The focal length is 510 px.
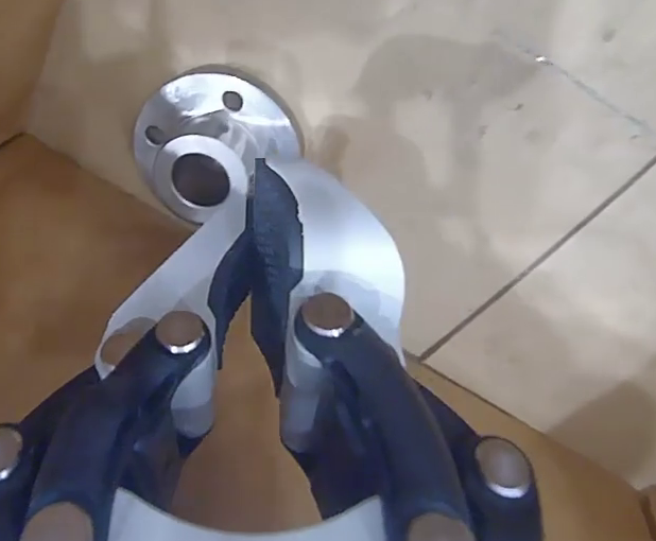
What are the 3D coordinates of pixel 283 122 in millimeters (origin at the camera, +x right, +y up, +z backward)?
(-14, 45, -152)

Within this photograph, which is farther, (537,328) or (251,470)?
(537,328)

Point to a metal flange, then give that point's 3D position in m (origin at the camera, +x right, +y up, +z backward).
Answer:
(193,149), at (-0.042, 0.037, -0.152)

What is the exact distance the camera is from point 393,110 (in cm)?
14.9

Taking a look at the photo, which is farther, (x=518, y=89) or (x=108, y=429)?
(x=518, y=89)

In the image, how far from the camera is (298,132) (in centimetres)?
15.5

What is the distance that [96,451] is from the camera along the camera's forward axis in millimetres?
68

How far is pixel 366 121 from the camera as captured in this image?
0.152 metres

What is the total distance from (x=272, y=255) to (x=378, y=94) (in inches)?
2.47

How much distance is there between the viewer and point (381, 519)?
0.220ft

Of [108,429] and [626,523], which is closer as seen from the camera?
[108,429]

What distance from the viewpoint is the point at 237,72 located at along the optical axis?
145mm

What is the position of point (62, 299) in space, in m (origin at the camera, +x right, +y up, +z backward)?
(-0.074, -0.009, -0.137)

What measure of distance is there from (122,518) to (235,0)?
12.7 centimetres

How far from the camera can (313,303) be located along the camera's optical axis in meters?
0.091

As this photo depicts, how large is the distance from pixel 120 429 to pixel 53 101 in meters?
0.131

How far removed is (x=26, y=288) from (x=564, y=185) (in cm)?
15.8

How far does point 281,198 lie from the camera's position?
0.116m
